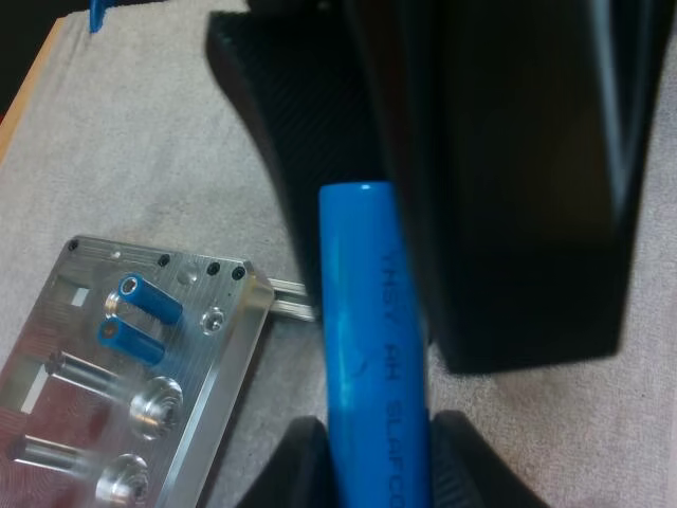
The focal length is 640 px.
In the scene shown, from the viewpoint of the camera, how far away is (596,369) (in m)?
0.379

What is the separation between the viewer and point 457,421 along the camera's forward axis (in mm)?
83

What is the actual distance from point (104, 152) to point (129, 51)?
0.432 ft

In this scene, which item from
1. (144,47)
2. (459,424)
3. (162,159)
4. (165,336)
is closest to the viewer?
(459,424)

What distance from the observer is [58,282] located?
494 millimetres

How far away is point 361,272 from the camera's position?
3.18 inches

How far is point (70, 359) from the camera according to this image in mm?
408

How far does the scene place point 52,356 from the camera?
45.3 centimetres

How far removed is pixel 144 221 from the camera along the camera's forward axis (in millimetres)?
567

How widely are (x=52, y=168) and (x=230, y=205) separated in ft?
0.744

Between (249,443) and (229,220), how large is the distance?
188 mm

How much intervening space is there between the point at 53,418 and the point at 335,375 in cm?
41.6

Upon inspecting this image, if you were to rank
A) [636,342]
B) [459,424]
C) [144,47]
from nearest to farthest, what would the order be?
[459,424]
[636,342]
[144,47]

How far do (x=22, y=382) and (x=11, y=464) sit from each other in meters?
0.059

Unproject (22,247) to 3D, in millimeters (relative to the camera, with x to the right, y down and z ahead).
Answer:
(-309, -18, 609)

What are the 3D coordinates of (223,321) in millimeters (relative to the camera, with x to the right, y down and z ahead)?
(-84, 36, 419)

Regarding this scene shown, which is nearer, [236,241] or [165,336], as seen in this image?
[165,336]

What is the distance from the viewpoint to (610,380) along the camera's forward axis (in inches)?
14.73

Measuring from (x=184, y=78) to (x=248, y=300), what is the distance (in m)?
0.305

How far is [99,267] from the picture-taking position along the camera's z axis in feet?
1.593

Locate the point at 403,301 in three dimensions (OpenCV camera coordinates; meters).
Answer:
(0.006, 0.004, 0.080)

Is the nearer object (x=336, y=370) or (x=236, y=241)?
(x=336, y=370)

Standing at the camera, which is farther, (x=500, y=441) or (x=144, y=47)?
(x=144, y=47)
